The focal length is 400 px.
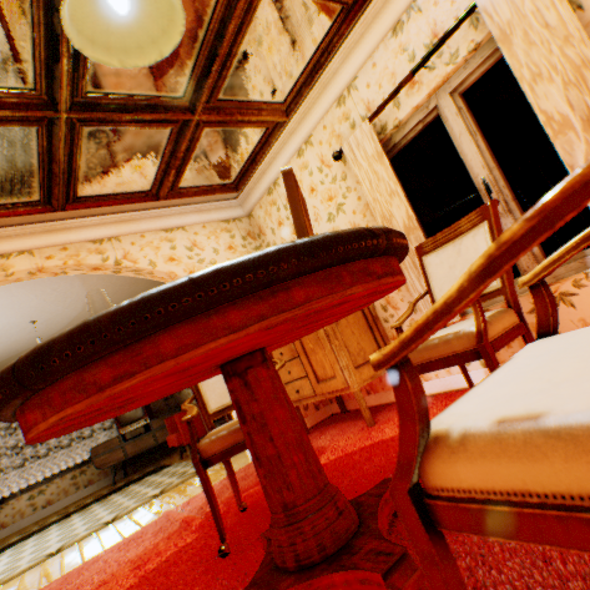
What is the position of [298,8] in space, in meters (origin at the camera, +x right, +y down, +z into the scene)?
(0.04, -2.08, 2.90)

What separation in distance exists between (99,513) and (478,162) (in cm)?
656

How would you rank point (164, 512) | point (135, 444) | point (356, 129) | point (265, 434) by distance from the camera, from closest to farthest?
point (265, 434)
point (356, 129)
point (164, 512)
point (135, 444)

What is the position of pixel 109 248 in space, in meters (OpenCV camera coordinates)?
(-2.04, -0.51, 4.66)

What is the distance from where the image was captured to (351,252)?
1.11 meters

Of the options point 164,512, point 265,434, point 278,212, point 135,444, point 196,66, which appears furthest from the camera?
point 135,444

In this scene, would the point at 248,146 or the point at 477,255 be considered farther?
the point at 248,146

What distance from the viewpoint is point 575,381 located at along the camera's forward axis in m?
0.60

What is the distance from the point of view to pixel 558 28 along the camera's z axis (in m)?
2.15

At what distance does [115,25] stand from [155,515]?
4.32 m

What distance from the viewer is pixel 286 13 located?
2910mm

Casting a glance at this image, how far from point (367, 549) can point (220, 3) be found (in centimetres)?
312

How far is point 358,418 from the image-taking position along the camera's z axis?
432cm

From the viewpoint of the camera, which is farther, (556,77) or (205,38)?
(205,38)

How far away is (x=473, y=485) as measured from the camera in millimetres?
615

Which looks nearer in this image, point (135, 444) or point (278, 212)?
point (278, 212)

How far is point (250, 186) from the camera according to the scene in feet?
17.1

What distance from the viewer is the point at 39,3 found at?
2.26 meters

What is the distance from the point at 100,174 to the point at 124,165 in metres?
0.23

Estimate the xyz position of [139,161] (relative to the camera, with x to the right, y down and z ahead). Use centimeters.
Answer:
(-146, -127, 394)

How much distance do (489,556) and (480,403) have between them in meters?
0.92

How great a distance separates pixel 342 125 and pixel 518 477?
3.80 meters

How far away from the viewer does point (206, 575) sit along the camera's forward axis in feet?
7.24
